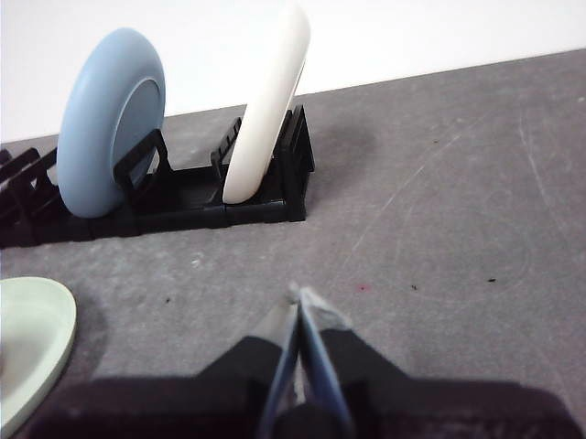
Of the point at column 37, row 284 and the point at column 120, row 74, the point at column 120, row 74 is higher.
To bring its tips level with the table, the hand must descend 4.9 in.
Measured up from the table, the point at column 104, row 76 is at 6.3 in.
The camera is 8.5 in above the table.
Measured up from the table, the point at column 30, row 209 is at 1.5 in.
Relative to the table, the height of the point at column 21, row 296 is 0.6 in.
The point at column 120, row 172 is 2.7 in above the table.
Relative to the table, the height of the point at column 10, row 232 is 0.8 in.
